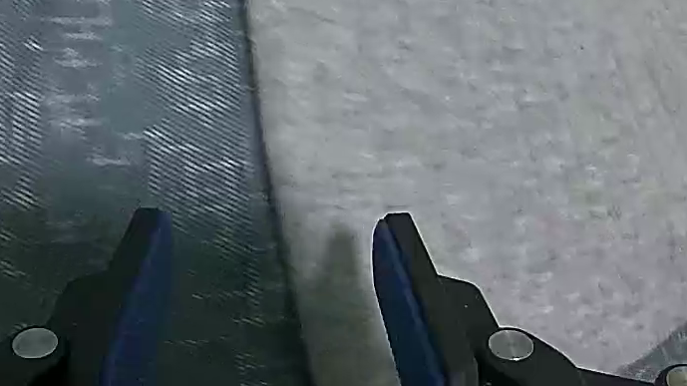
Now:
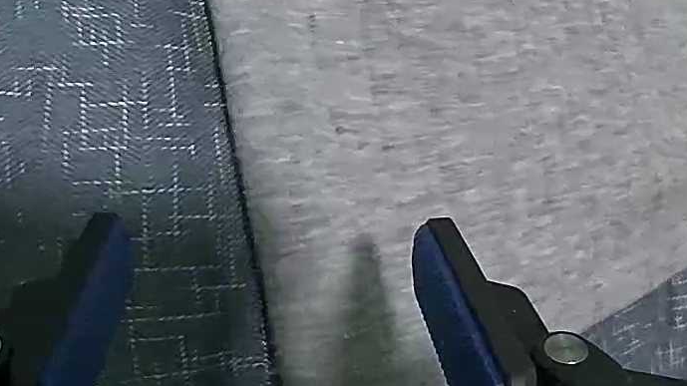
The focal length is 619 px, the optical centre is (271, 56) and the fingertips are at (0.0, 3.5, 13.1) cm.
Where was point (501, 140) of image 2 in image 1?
[522, 160]
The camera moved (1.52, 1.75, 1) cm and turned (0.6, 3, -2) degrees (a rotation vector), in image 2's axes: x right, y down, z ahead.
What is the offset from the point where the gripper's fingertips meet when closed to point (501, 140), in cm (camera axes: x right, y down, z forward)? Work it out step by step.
In image 1: (522, 160)
Lens distortion: too large to triangulate
Estimated depth: about 19.3 cm
Right of the camera: about 7.6 cm
Down from the camera: about 2.8 cm
From the fingertips = (right, down, depth) - fingertips = (7.6, 2.8, 19.3) - (0.0, 3.5, 13.1) = (7.6, -0.7, 6.2) cm
Between the fingers? no
